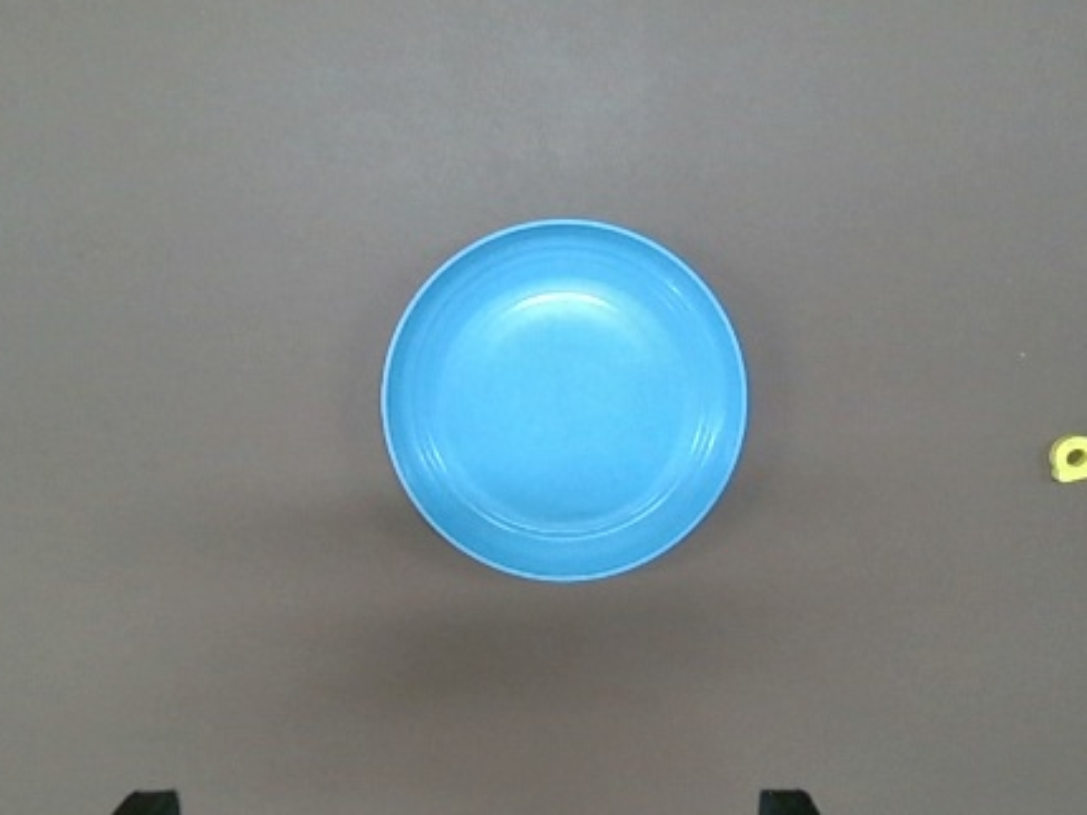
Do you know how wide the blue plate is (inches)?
7.8
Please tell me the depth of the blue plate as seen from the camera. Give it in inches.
21.5
